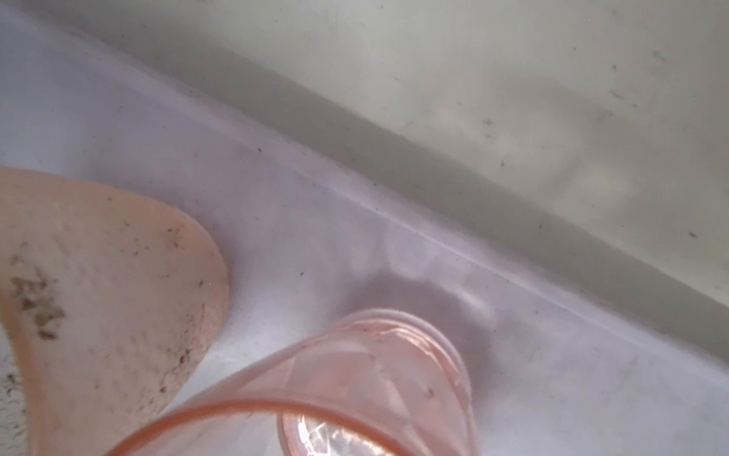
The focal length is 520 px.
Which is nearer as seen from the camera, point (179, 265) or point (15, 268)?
point (15, 268)

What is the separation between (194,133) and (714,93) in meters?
0.149

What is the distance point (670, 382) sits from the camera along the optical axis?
0.452 feet

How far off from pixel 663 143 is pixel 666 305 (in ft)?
0.147

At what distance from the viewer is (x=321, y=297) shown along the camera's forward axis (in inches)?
6.42

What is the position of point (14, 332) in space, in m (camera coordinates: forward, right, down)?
(0.095, -0.051, 0.015)

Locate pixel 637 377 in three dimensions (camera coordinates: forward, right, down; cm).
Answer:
(14.0, 8.2, 4.2)

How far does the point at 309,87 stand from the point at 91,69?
0.201 ft

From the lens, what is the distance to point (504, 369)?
151mm

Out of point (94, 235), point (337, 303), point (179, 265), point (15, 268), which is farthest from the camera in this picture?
point (337, 303)

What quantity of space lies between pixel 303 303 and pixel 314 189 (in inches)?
1.28

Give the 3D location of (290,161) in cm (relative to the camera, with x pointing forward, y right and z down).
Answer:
(15.7, -1.9, -1.8)

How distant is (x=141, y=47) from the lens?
0.557 feet

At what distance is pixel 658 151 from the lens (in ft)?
0.439

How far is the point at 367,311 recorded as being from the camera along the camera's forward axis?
16.0 centimetres

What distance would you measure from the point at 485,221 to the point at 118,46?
0.115 m

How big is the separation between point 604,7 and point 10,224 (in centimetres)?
13.9

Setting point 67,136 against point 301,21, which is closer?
point 301,21

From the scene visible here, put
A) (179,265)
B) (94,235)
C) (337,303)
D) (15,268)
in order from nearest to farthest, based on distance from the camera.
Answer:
(15,268)
(94,235)
(179,265)
(337,303)

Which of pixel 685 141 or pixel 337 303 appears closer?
pixel 685 141

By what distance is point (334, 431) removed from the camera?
158 mm

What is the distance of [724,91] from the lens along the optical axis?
0.127 meters

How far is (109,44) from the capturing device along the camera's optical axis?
166mm
